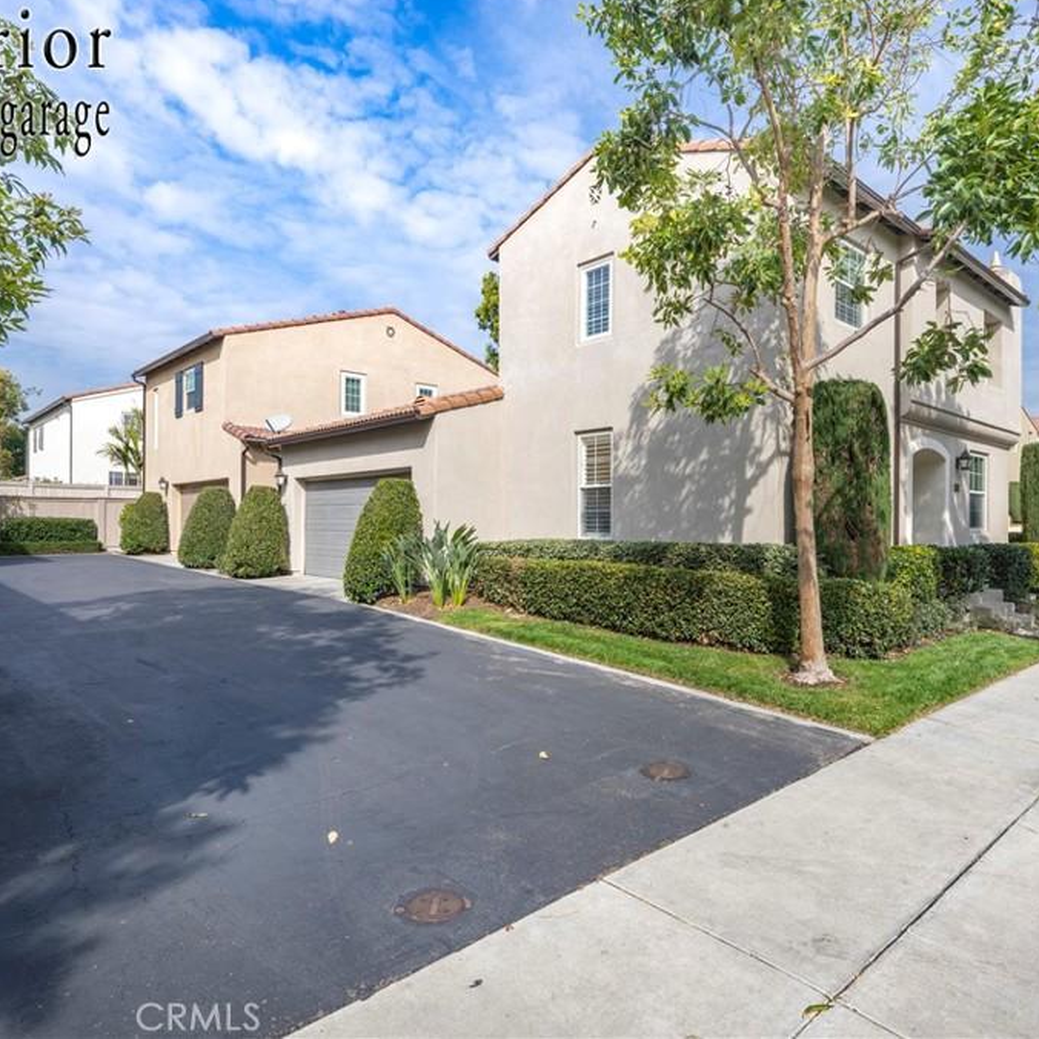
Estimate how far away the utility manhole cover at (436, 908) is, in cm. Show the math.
Edges: (396, 906), (469, 906)
Actual size ≈ 33.0 cm
Size in the image = 469 − 396 = 73 px
Focal length ≈ 690 px
Depth = focal length × actual size ÷ size in the image = 690 × 33.0 ÷ 73 = 311.9 cm
